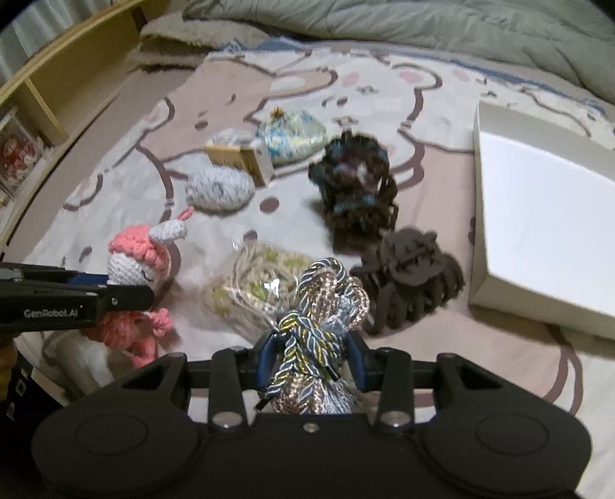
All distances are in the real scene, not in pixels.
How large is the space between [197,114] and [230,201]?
298 mm

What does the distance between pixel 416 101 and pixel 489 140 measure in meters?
0.13

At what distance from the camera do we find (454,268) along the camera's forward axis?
195 millimetres

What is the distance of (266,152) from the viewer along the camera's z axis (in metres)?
0.29

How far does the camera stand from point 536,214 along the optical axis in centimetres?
23.7

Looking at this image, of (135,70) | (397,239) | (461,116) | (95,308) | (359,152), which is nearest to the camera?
(95,308)

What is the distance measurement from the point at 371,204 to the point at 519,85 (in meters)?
0.50

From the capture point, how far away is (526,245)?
223 mm

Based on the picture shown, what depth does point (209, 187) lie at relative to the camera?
0.927 ft

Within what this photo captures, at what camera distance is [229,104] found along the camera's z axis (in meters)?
0.44

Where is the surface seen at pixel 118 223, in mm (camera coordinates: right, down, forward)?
(-270, -59, 325)

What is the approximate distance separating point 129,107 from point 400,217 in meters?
0.74

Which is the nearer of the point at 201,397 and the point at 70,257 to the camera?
the point at 201,397

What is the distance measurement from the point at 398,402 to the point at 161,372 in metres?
0.07

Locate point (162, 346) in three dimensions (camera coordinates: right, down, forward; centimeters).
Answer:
(-13.7, 7.2, 22.6)

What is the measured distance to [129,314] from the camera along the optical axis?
17.8cm

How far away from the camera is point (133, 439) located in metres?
0.04

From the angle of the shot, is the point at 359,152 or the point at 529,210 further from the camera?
the point at 529,210

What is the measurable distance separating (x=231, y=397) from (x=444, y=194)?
0.28 meters

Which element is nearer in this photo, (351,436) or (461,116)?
(351,436)

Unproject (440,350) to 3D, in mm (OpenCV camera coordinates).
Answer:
(96, 64, 197)

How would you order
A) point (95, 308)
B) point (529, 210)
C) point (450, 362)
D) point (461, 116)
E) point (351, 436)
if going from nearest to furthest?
point (351, 436), point (450, 362), point (95, 308), point (529, 210), point (461, 116)

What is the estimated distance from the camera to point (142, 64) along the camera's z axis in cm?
63.0
